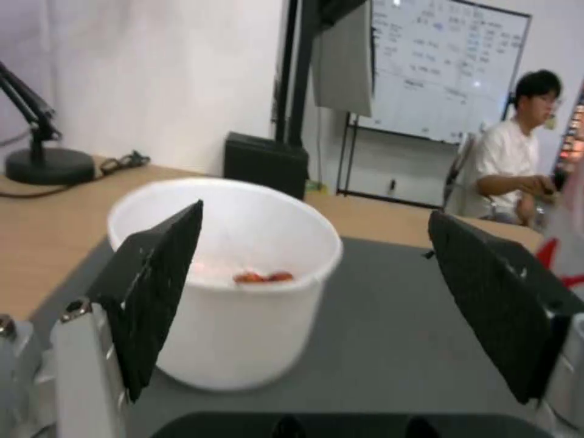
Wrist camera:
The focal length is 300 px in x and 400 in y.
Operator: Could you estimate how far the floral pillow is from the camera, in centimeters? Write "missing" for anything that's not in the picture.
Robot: missing
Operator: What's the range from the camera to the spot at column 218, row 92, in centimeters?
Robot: It's 77.6 cm away.
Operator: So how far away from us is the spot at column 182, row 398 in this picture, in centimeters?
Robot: That's 25.5 cm.
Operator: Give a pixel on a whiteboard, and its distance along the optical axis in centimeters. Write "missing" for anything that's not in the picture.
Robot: column 448, row 66, 280.8 cm
